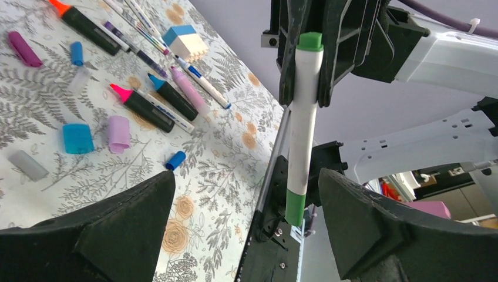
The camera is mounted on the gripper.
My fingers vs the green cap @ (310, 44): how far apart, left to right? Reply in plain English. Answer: Measured sideways from the fingers, the position of the green cap @ (310, 44) is 3.1 centimeters right.
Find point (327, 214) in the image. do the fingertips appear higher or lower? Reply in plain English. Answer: In the image, the fingertips appear higher than point (327, 214).
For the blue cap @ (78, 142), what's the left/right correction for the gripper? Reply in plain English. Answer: The sideways correction needed to align the end effector with the blue cap @ (78, 142) is 18.2 centimeters left.
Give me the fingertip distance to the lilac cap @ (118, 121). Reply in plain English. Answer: Right now, the lilac cap @ (118, 121) is 22.8 centimeters from the gripper tips.
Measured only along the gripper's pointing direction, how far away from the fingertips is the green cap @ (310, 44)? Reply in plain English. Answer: The axial distance from the jaws to the green cap @ (310, 44) is 3.2 centimeters.
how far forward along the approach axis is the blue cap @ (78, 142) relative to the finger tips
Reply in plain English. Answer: The forward offset of the blue cap @ (78, 142) from the gripper's fingertips along the gripper's axis is 9.1 centimeters.
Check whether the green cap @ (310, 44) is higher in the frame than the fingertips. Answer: Yes.
